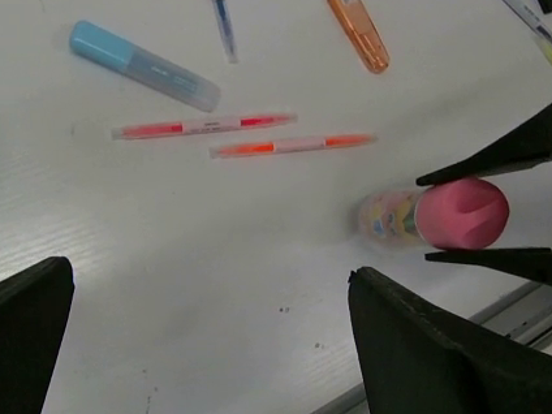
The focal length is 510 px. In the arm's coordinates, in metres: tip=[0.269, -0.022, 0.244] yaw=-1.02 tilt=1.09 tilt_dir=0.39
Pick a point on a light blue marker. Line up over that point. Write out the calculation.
Light blue marker: at (95, 43)
Going straight down, the gripper lands at: (125, 296)
Gap right in the picture ≈ -0.032 m
Gap up in the picture ≈ 0.181 m
Picture right, in the arm's axes = (cos(yaw), sin(yaw)) = (cos(-1.02), sin(-1.02)) = (0.523, -0.852)
Picture up, in the arm's axes = (-sin(yaw), cos(yaw)) = (0.852, 0.523)
Move = gap right * picture right + gap up * picture up = -0.032 * (0.523, -0.852) + 0.181 * (0.852, 0.523) = (0.137, 0.122) m
Goal = tip + move = (0.269, -0.022) + (0.137, 0.122) = (0.406, 0.100) m
Length of the move = sqrt(0.137^2 + 0.122^2) = 0.183 m
Lined up before moving (within 0.02 m)? 0.183 >= 0.02, so no
